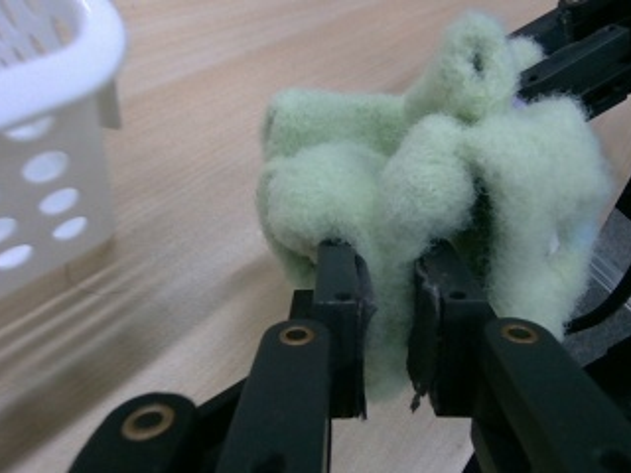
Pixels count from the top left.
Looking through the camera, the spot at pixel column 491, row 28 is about 0.084 meters away.
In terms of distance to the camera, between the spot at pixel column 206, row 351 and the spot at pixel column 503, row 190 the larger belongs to the spot at pixel column 206, row 351.
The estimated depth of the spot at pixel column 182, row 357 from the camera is 0.137 meters.
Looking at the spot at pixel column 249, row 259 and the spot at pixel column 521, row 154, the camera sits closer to the spot at pixel column 521, row 154.
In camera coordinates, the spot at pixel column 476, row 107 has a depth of 0.085 meters.
